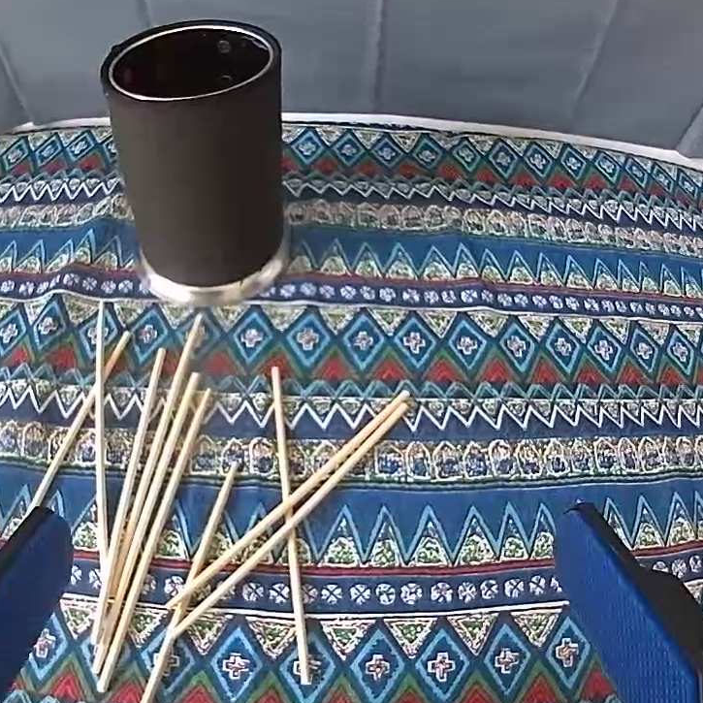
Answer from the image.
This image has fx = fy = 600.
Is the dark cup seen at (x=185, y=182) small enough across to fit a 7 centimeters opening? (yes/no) no
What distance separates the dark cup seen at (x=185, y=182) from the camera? The depth is 34.0 centimeters.
